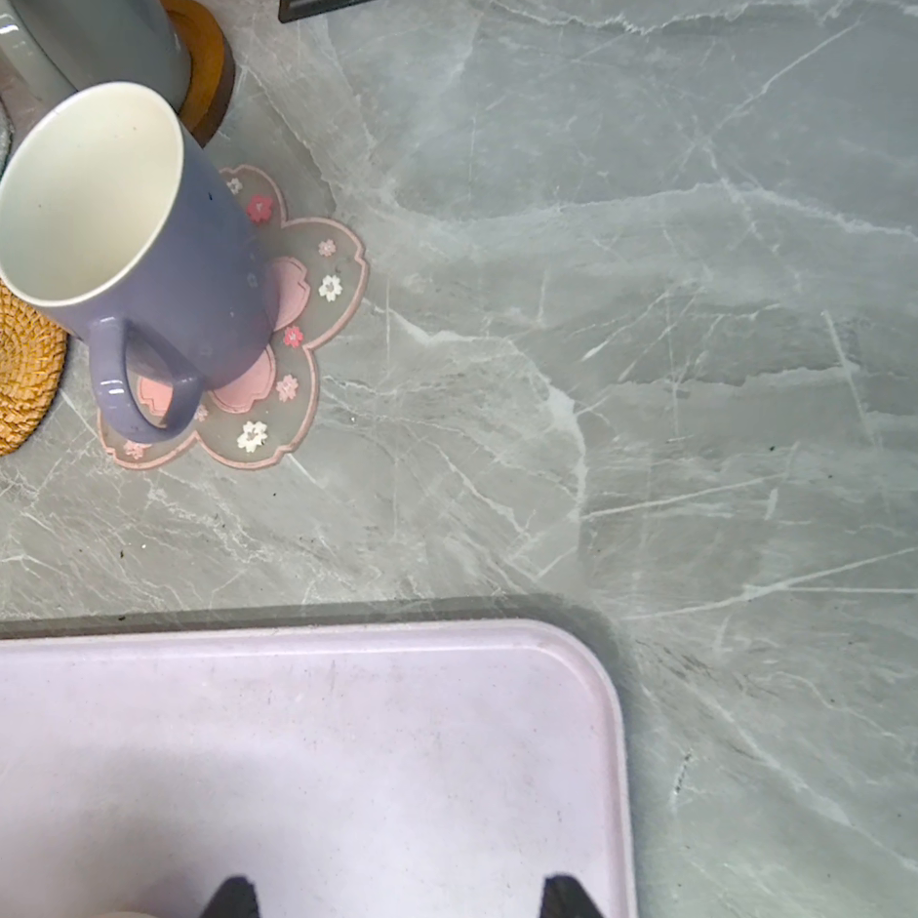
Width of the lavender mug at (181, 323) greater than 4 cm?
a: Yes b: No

a

